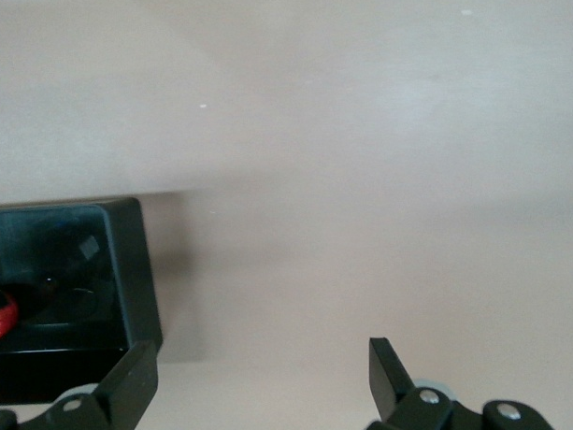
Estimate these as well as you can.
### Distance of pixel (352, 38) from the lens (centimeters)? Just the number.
42.4

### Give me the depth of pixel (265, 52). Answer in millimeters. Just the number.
432

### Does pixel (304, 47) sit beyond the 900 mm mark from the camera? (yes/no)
No

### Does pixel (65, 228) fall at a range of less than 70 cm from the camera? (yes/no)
Yes

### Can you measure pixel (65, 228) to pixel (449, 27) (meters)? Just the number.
0.533

